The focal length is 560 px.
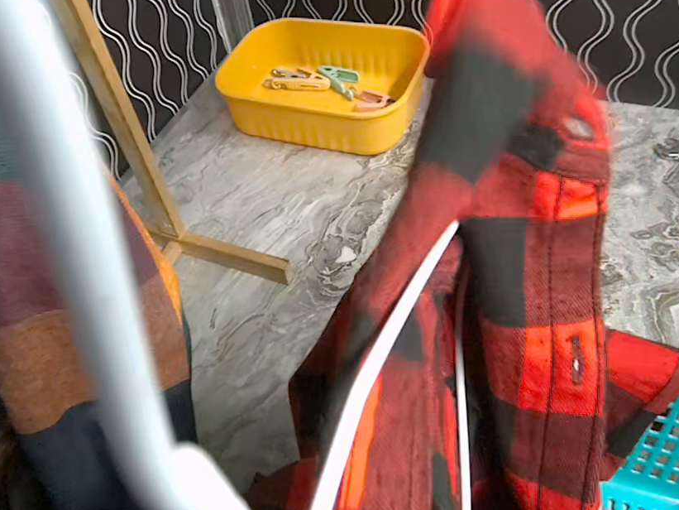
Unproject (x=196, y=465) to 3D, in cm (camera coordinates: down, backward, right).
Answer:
(2.7, -7.2, -2.0)

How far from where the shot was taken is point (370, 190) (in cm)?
61.6

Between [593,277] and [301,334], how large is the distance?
36.0cm

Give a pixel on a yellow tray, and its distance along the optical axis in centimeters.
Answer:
(312,132), 65.3 centimeters

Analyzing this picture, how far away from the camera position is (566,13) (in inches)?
26.26

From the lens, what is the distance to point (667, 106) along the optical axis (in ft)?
2.285

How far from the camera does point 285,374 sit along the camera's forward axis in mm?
484

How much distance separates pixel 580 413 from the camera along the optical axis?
188mm

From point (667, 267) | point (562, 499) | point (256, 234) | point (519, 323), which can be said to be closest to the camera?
point (519, 323)

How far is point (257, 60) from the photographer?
2.413 feet

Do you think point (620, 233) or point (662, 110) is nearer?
point (620, 233)

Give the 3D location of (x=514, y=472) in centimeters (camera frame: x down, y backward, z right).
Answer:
(7.2, -19.5, 6.0)

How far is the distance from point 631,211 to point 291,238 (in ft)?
1.098

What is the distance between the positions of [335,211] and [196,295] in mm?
169

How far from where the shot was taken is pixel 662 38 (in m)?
0.643

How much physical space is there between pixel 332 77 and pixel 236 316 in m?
0.349

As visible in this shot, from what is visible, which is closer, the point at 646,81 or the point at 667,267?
the point at 667,267

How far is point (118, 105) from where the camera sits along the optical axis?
17.81 inches
